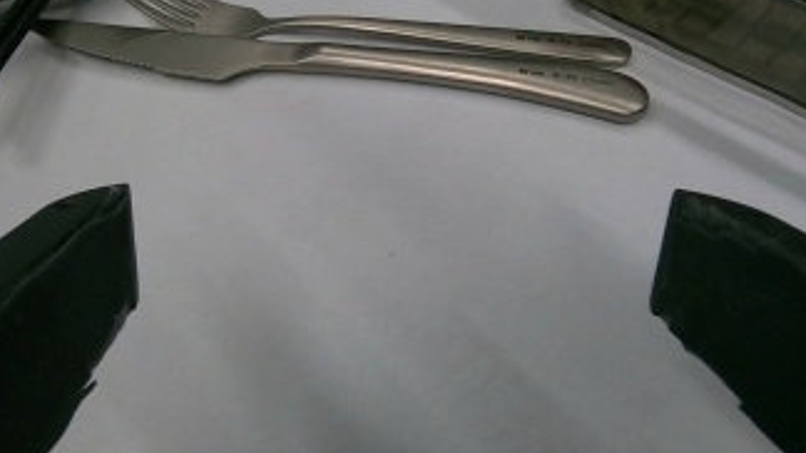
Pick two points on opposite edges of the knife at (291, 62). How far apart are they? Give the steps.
True span ~ 21.3 cm
Endpoints: (47, 38), (648, 98)
Span in pixels = sqrt((648 - 47)**2 + (98 - 38)**2) = 604 px
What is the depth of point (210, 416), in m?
0.12
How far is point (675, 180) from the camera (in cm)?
14.8
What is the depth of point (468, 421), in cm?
11.7
